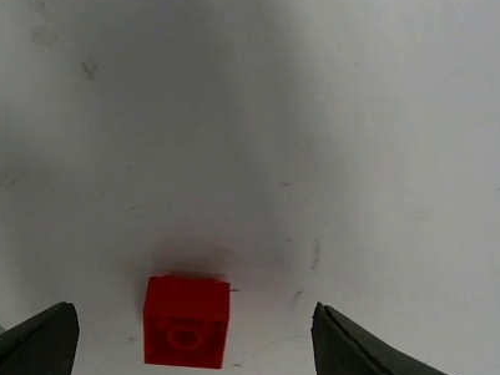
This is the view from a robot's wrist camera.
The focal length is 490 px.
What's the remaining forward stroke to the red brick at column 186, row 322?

~0.6 inches.

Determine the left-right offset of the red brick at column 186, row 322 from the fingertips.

Left by 0.2 inches.

